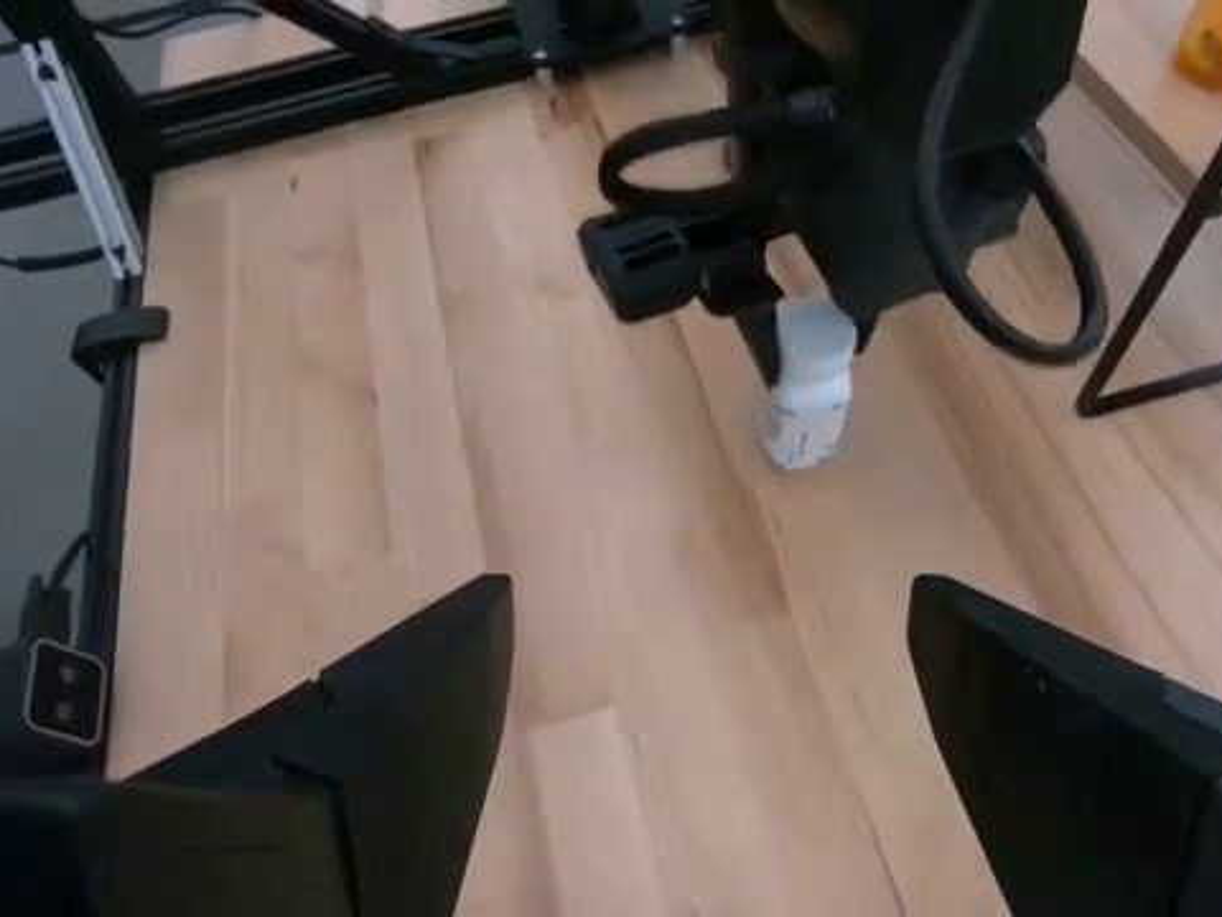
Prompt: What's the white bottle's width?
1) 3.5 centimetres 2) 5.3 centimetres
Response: 1)

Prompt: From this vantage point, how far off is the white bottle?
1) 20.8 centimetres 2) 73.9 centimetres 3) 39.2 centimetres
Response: 3)

